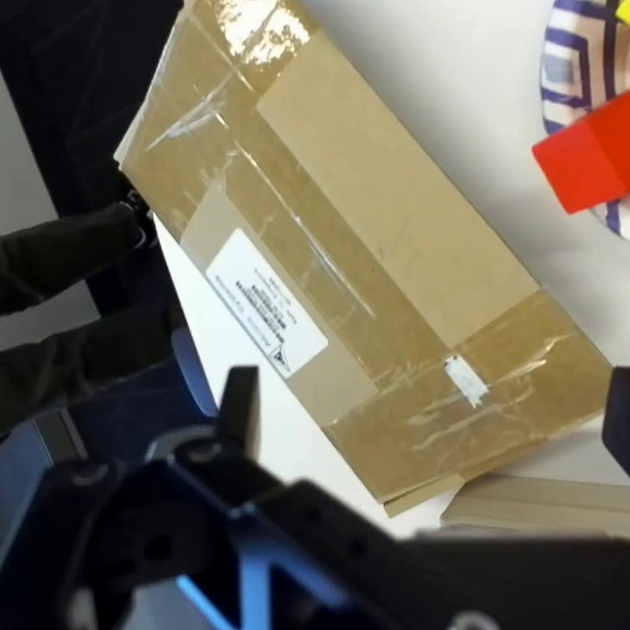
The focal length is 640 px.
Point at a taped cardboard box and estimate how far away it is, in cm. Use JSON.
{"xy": [434, 360], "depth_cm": 28.7}
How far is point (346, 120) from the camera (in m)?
0.269
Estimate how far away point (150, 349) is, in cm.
136.5
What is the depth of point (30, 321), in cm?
148.9
